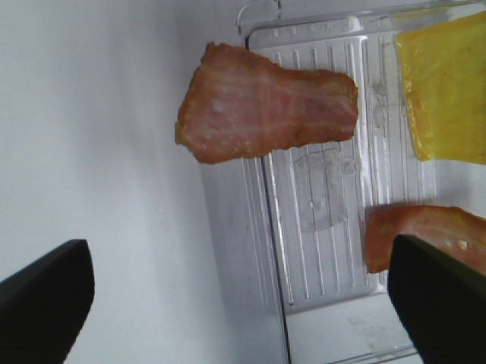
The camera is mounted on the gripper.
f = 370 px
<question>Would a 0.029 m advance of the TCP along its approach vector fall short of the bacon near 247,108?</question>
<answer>Yes.</answer>
